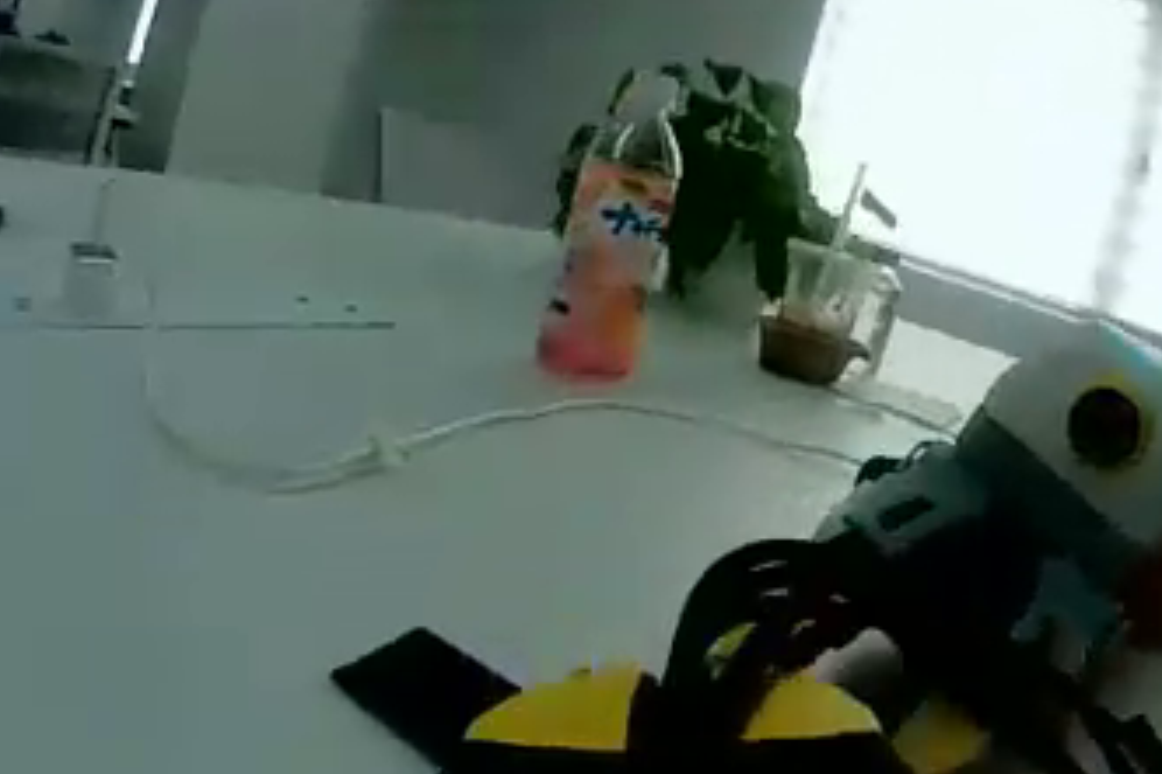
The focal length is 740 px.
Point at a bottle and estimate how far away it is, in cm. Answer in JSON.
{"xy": [628, 176], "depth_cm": 44.5}
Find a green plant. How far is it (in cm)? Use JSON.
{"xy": [743, 169], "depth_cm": 83.2}
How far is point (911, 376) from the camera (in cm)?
88.3
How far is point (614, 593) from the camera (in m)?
0.23
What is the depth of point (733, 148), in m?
0.85
